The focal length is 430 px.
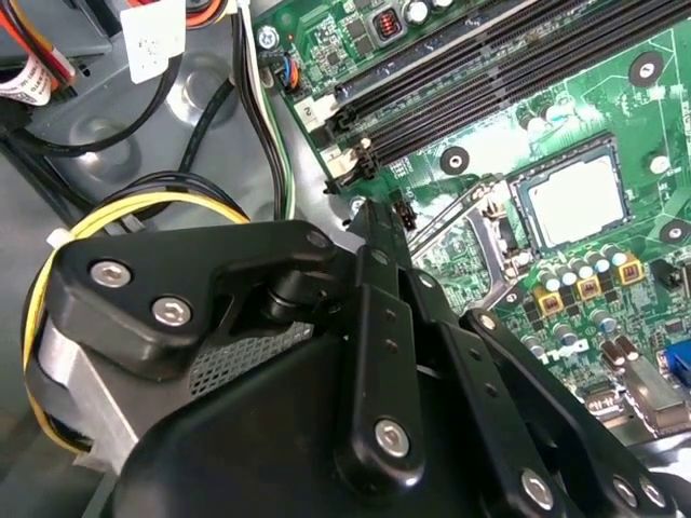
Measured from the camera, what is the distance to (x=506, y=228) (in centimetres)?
18.6

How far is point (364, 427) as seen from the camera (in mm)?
63

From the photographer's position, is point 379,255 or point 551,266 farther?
point 551,266

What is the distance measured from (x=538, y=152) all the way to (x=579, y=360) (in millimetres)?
120

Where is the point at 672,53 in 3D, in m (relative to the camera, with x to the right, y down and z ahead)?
(0.119, -0.074, 0.154)

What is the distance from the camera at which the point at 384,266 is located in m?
0.120

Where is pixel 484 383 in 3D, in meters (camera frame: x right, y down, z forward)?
(0.029, 0.026, 0.087)

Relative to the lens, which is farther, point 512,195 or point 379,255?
point 512,195

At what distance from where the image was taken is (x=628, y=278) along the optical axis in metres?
0.192

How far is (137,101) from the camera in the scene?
0.571 feet

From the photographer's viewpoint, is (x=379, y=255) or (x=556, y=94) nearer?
(x=379, y=255)

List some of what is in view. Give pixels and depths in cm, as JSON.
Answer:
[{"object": "silver-grey square cpu", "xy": [572, 199], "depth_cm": 17.4}, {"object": "green motherboard", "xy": [605, 141], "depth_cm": 16.7}]

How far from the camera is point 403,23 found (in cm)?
14.3

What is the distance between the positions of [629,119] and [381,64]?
3.96 inches

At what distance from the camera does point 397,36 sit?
145 millimetres

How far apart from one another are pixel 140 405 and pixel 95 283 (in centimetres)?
2.1

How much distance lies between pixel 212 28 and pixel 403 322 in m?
0.137

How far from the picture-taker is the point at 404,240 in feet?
0.488
